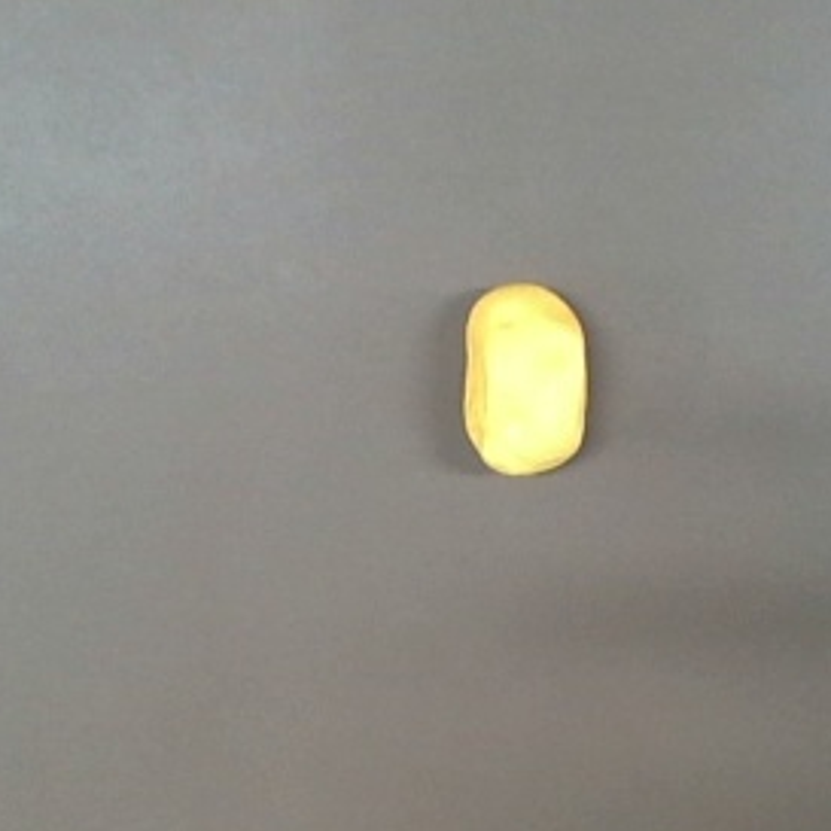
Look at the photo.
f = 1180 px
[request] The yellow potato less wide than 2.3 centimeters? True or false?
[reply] False.
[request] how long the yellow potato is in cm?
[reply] Roughly 8.9 centimeters at its longest.
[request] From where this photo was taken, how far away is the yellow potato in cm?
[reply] Looks like 54.9 centimeters.
